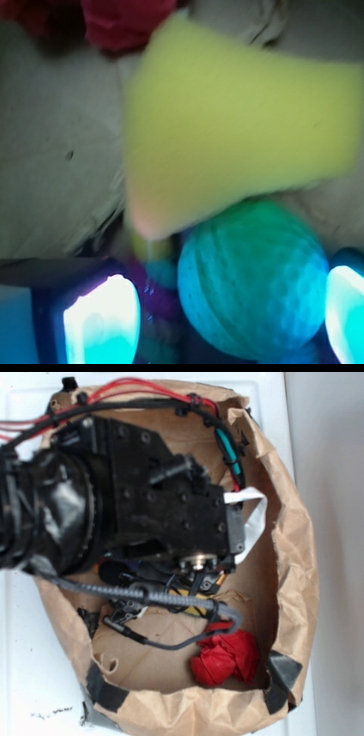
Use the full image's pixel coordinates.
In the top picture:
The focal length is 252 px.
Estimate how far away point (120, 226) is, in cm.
8.1
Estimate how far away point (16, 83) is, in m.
0.079
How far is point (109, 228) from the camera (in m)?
0.081
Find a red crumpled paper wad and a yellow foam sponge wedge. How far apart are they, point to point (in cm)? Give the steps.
Red crumpled paper wad: at (116, 23), depth: about 6.3 cm
Yellow foam sponge wedge: at (236, 136), depth: about 5.1 cm
Difference across the image: about 4.5 cm
Depth difference = 6.3 - 5.1 = 1.2 cm
Total distance = sqrt(difference across the image^2 + depth difference^2) = sqrt(4.5^2 + 1.2^2) = 4.7 cm
